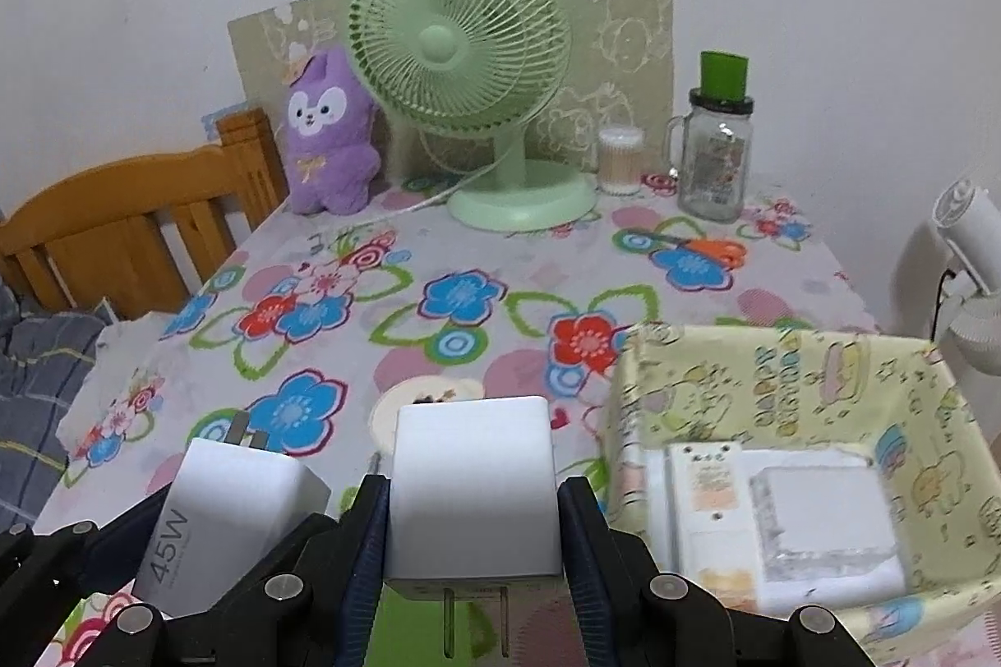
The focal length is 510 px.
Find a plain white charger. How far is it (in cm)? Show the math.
Location: (472, 491)
Endpoints: (393, 495), (556, 486)
Apparent size = √((556 − 393)² + (495 − 486)²) = 163 px
Actual size ≈ 3.7 cm
Distance = focal length × actual size ÷ apparent size = 510 × 3.7 ÷ 163 = 11.6 cm
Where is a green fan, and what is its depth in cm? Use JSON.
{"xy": [472, 72], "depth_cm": 38.2}
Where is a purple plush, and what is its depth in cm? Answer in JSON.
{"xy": [328, 138], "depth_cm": 55.7}
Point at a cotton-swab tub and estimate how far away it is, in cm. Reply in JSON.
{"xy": [621, 160], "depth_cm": 54.5}
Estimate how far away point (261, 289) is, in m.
0.50
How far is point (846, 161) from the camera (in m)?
0.54
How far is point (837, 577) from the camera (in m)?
0.19
